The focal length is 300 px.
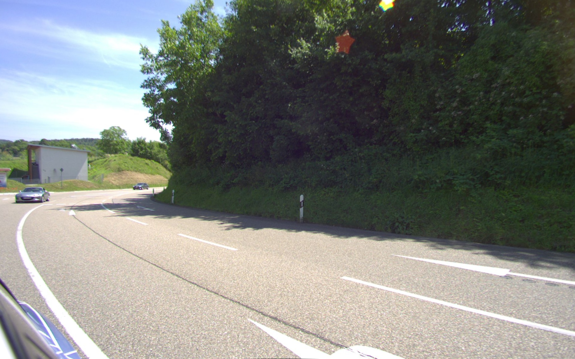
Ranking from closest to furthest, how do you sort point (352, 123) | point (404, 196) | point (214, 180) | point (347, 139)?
point (404, 196)
point (347, 139)
point (352, 123)
point (214, 180)

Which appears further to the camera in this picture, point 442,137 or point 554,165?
point 442,137

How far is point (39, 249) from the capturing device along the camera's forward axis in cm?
772

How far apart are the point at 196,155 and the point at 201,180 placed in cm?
281

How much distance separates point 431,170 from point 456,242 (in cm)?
365

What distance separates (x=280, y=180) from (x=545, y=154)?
1043 centimetres

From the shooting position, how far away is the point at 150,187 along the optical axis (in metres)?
77.7

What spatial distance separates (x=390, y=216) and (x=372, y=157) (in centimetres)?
392

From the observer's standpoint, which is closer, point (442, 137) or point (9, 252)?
point (9, 252)

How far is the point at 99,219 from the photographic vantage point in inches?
618

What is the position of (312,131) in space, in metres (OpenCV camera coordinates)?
(1.48, -2.28, 14.89)

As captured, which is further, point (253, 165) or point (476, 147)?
point (253, 165)

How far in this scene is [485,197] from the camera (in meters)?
8.68

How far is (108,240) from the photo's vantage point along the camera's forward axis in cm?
923

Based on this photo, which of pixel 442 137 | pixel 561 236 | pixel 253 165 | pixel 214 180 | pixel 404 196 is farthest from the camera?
pixel 214 180

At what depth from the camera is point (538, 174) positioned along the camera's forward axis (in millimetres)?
8055

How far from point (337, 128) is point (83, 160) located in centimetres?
5665

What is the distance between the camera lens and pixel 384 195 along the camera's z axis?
10986 millimetres

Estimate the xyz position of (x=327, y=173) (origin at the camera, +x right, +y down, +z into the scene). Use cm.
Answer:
(197, -20, 1333)

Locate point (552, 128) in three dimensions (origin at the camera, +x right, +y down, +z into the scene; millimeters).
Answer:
(8053, -1447, 8911)

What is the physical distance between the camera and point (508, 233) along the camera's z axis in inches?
299

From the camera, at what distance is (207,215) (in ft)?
57.1

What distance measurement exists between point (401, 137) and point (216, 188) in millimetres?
13060
